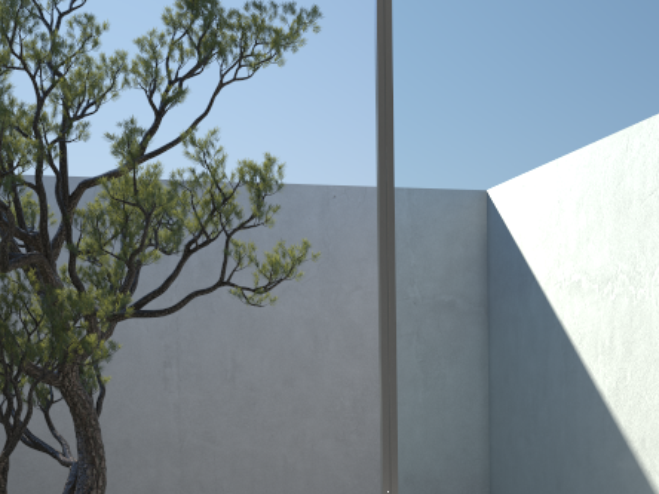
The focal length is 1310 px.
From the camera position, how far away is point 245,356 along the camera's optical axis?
366 inches

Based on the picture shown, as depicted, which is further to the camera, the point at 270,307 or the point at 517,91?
the point at 270,307

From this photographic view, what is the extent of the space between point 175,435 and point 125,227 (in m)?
4.01

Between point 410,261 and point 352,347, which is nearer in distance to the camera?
point 410,261

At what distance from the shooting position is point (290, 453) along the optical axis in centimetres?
929

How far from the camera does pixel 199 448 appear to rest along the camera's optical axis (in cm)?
913

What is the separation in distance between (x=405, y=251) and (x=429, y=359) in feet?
0.96

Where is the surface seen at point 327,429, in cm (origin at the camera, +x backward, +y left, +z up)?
(-937, 2, -130)

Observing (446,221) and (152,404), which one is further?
(152,404)

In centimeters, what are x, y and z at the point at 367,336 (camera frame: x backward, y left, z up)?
(-953, -27, -64)

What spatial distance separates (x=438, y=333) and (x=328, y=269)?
6.03 metres

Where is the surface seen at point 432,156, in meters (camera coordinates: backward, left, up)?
(-3.54, -0.27, 0.23)

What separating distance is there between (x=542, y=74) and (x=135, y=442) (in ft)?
19.7

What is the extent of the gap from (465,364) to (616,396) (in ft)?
1.49

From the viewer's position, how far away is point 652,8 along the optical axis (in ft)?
12.3

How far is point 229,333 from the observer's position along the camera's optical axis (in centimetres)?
928

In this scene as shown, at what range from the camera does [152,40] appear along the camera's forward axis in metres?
5.92

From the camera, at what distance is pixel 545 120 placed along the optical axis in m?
3.63

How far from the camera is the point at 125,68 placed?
5.87 metres

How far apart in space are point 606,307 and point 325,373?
590 cm

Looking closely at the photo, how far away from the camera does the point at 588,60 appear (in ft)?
12.1
